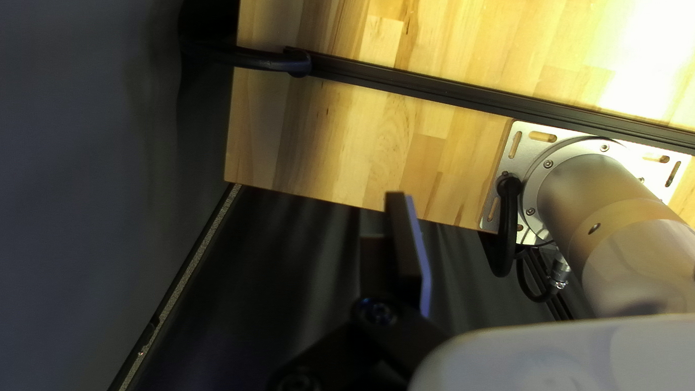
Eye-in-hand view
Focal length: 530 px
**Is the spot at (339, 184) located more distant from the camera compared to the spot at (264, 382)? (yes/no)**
no

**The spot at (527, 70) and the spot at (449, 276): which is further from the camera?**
the spot at (449, 276)

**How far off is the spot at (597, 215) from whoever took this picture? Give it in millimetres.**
432 millimeters

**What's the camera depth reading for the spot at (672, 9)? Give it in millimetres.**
488 millimeters

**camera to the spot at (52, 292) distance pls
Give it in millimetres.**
473 millimeters

